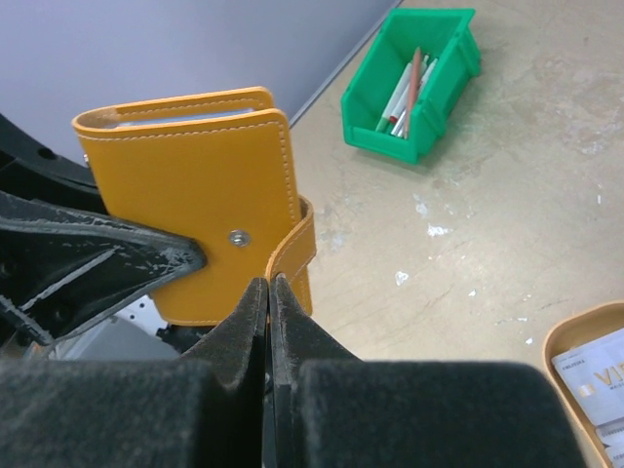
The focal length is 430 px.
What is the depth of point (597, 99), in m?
0.45
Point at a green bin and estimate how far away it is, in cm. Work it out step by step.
Pixel: (433, 29)
Edges: (368, 52), (455, 102)
Size in pixels = √((455 − 368)² + (102 − 52)²) = 100 px
True size ≈ 13.1 cm
Distance from the camera = focal length × true size ÷ size in pixels = 430 × 13.1 ÷ 100 = 56.3 cm
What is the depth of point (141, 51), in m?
0.60
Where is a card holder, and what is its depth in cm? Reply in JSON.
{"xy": [191, 158], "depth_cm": 14.5}
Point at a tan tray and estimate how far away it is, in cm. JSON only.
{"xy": [607, 317], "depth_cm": 36.2}
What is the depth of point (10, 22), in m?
0.51
